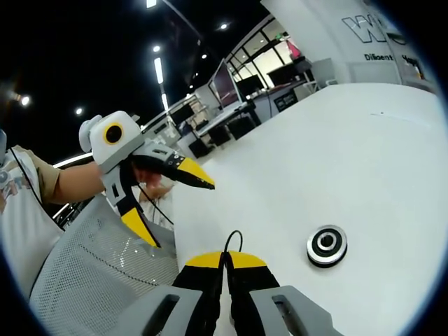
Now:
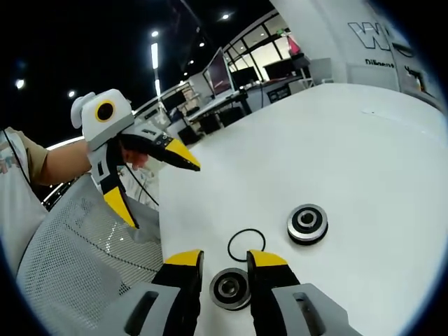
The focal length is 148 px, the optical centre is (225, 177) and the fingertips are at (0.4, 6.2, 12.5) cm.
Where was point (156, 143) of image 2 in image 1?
[168, 163]
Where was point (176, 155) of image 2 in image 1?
[189, 174]
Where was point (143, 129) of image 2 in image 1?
[154, 149]
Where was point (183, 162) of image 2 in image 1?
[197, 180]
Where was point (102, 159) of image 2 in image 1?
[116, 182]
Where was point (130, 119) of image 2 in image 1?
[140, 139]
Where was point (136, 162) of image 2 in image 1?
[149, 181]
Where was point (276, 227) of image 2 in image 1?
[295, 247]
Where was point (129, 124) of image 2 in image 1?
[139, 145]
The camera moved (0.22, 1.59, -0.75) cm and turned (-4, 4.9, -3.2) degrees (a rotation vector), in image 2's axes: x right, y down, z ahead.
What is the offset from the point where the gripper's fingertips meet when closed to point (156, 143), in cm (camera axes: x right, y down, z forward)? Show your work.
Match in image 1: (168, 163)
Lens distortion: too large to triangulate
Estimated depth ≈ 15.6 cm
Right of the camera ≈ -8.1 cm
Down from the camera ≈ -4.0 cm
From the fingertips = (right, down, depth) - fingertips = (-8.1, -4.0, 15.6) - (0.4, 6.2, 12.5) = (-8.5, -10.2, 3.1) cm
Between the fingers? no
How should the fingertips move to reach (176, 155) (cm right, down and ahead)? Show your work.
Match in image 1: (189, 174)
Lens distortion: small
Corrected for the turn = (189, 174) rotated by (4, -4.9, 3.2) degrees = (176, 161)
Disparity in y = 161 - 155 = 6 px, too small to triangulate
Estimated depth ≈ 15.3 cm
Right of the camera ≈ -5.3 cm
Down from the camera ≈ -2.3 cm
From the fingertips = (right, down, depth) - fingertips = (-5.3, -2.3, 15.3) - (0.4, 6.2, 12.5) = (-5.7, -8.5, 2.8) cm
Between the fingers? no
